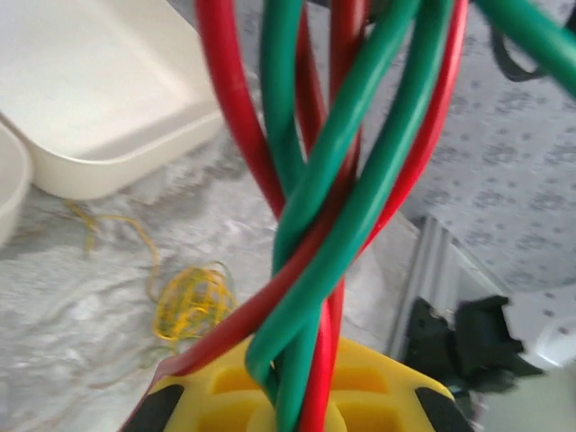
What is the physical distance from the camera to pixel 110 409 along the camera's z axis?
263 millimetres

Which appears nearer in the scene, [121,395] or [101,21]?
[121,395]

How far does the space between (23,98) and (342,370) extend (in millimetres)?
417

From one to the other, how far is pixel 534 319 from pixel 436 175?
352mm

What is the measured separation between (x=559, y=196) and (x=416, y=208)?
0.230 meters

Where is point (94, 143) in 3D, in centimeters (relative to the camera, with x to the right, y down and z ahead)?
(-20.6, -7.6, 36.3)

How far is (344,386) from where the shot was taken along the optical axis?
0.073 meters

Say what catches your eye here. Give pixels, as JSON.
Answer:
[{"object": "cables", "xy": [350, 204]}]

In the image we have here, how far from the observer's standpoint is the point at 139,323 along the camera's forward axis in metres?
0.304

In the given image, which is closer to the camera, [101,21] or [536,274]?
[101,21]

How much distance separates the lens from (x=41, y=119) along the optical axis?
1.131 feet

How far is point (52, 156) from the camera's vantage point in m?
0.259

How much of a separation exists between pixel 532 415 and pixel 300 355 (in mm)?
658

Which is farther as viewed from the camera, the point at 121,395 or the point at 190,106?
the point at 190,106

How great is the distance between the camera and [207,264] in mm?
369

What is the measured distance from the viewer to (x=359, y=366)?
0.071m

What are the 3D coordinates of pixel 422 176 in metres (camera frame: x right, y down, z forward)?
(0.242, -0.074, 0.654)

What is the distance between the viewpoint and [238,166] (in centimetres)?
46.7
